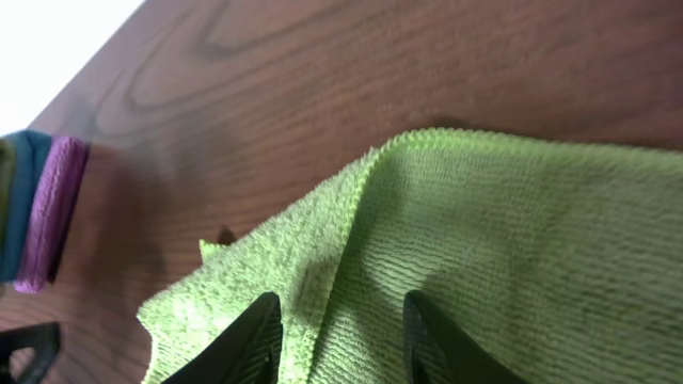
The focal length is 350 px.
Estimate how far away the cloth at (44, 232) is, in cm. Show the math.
Actual size ≈ 14.5 cm
Edges: (27, 292), (72, 137)
Size in pixels = √((72 - 27)² + (292 - 137)²) = 161 px
Distance from the camera = focal length · actual size / size in pixels = 350 · 14.5 / 161 = 31.5 cm
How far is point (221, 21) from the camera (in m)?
0.216
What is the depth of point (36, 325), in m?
0.167
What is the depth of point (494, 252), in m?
0.079
